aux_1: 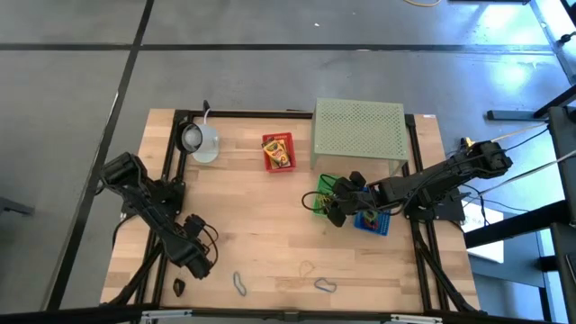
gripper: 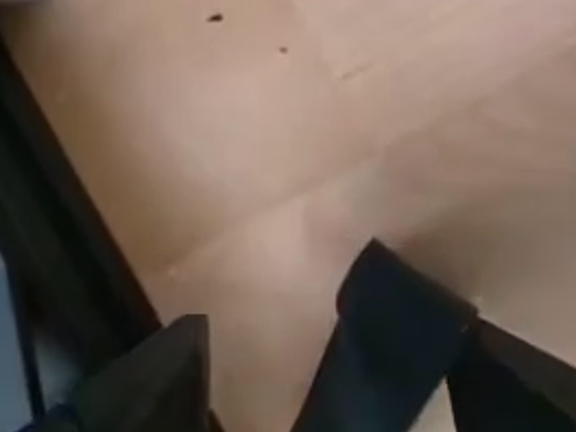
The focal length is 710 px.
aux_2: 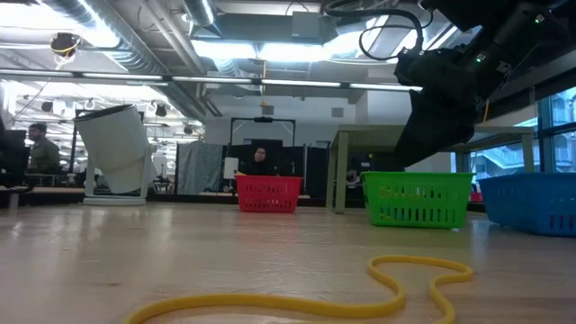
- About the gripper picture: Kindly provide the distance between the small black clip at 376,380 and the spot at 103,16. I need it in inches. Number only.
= 3.3
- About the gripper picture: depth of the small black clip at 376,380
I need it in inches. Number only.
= 4.4
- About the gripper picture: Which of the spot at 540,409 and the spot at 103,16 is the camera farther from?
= spot at 103,16
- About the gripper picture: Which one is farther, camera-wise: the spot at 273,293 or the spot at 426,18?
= spot at 273,293
